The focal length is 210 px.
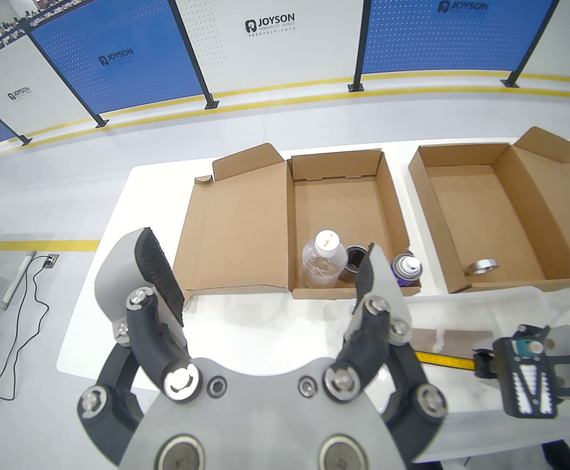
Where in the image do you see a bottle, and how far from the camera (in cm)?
(323,262), 29.6 cm

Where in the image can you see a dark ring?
(355, 261)

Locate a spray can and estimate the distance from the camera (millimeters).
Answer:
(406,266), 315 millimeters

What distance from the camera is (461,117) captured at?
5.396 ft

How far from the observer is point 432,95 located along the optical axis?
180.6 centimetres

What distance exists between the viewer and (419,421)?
0.061 metres

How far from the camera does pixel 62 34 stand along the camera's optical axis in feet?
5.416

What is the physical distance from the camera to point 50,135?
2569 mm

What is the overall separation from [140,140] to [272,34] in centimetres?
160.3

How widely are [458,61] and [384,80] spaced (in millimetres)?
644

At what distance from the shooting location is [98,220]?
1683 millimetres

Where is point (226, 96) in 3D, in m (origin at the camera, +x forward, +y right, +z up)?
(2.257, -0.460, 1.520)

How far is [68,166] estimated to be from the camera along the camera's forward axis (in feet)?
7.020

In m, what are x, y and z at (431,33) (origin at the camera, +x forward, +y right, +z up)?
(1.573, 1.337, 1.682)

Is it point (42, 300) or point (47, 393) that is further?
point (42, 300)

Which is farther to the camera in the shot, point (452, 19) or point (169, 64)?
point (169, 64)

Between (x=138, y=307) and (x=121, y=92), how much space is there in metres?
3.104

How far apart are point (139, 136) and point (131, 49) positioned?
2.539 ft

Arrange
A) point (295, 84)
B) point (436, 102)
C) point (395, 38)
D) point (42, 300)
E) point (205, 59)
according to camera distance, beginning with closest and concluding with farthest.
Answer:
point (42, 300), point (395, 38), point (436, 102), point (205, 59), point (295, 84)

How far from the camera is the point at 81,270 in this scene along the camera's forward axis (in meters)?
1.465
